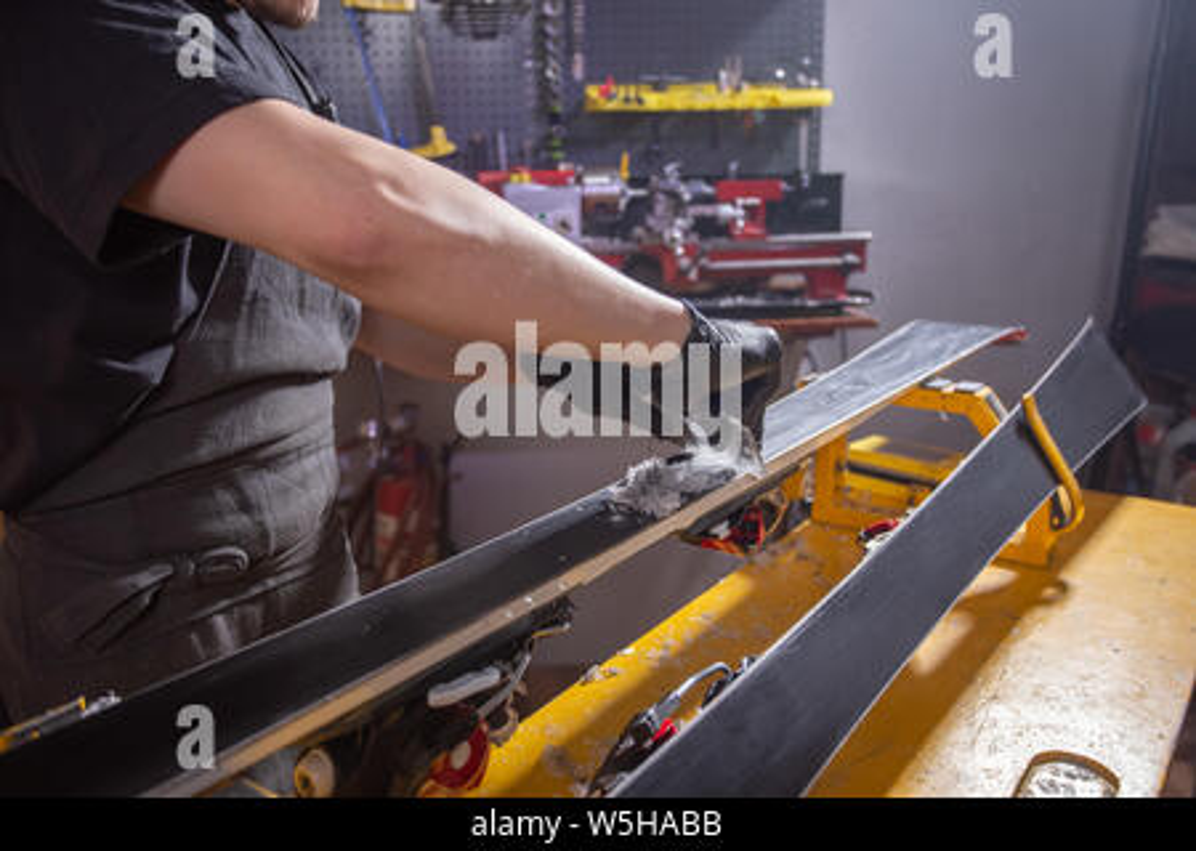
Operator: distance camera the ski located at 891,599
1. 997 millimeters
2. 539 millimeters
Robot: 1. 997 millimeters
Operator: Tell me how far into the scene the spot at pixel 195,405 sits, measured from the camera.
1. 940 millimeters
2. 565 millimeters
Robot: 1. 940 millimeters
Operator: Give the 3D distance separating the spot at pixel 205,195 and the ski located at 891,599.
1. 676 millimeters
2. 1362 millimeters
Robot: 1. 676 millimeters
